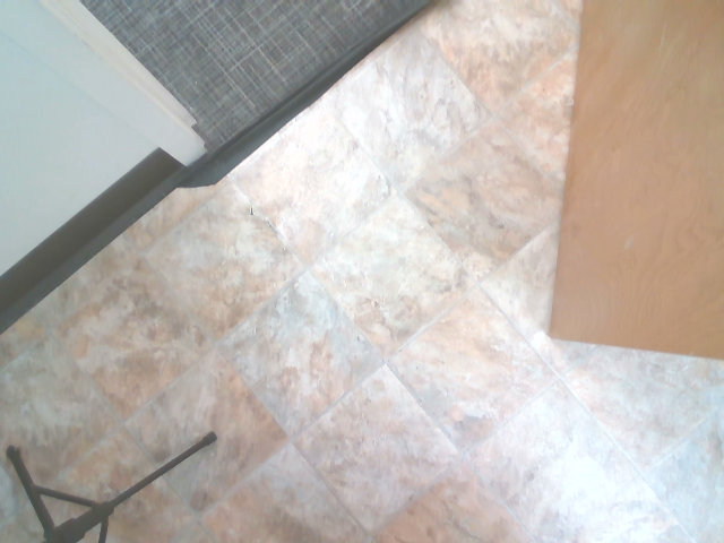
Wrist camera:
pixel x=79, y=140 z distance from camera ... 94.6 centimetres.
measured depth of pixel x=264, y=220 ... 113.2 centimetres.
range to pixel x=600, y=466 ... 109.3 centimetres.
